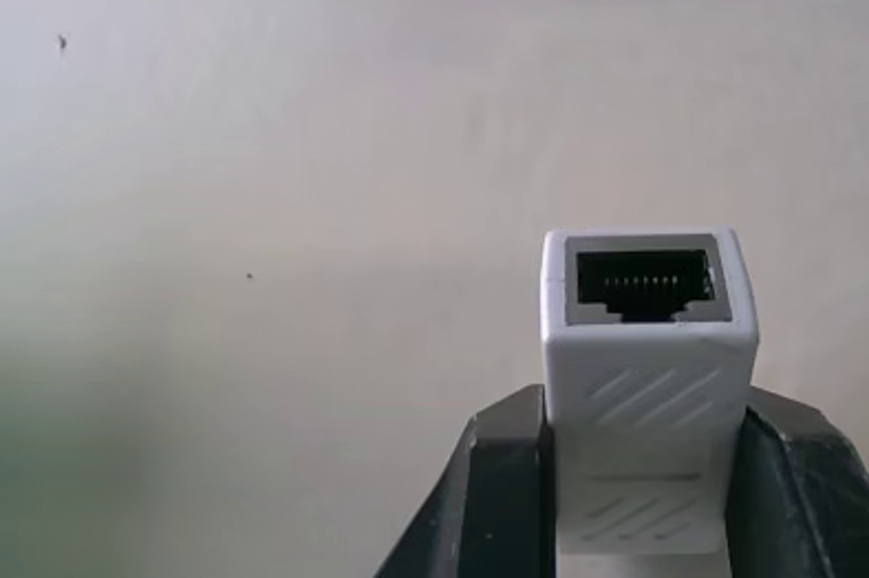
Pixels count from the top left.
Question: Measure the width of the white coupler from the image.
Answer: 2.0cm

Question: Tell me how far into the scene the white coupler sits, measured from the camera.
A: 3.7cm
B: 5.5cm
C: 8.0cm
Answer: C

